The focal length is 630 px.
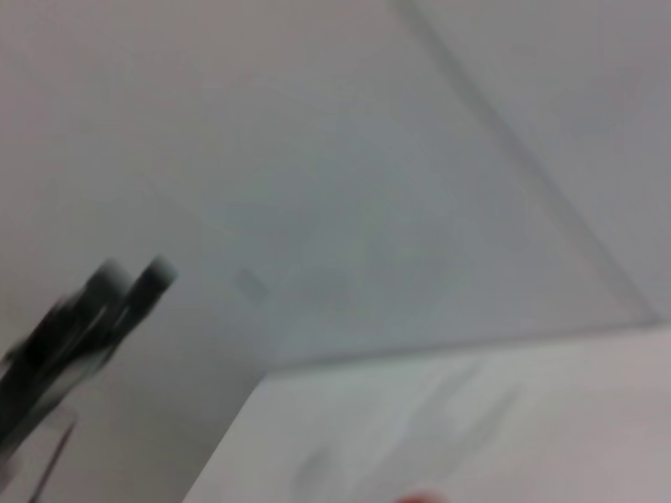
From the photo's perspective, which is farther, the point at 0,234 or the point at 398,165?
the point at 0,234

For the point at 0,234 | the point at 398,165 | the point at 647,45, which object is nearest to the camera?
the point at 647,45

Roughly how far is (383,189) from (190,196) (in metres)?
0.206

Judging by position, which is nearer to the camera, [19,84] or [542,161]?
[542,161]

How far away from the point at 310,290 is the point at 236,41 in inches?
10.05

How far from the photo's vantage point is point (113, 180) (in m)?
0.637

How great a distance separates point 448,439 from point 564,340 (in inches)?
4.90

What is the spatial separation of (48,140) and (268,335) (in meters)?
0.302

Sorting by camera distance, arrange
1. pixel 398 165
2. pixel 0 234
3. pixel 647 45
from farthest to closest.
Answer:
pixel 0 234
pixel 398 165
pixel 647 45

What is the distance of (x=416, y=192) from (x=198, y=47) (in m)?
0.199

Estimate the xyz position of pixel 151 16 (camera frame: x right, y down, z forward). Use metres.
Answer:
(-0.144, -0.179, 0.483)

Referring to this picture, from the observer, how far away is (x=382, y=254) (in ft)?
1.809

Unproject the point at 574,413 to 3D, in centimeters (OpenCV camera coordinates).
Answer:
(16.4, 11.4, 45.5)

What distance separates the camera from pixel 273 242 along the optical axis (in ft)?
1.972

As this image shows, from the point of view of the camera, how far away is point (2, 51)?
57.9 cm

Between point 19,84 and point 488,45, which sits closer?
point 488,45

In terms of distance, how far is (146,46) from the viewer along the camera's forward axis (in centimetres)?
50.6

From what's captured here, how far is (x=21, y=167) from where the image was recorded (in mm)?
685

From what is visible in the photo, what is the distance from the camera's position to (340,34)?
0.427m

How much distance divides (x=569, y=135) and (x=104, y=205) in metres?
0.478

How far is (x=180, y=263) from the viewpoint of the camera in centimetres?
68.6

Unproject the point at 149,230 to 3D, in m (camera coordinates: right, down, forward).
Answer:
(-0.203, -0.024, 0.669)

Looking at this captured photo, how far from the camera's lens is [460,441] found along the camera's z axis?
50.9cm
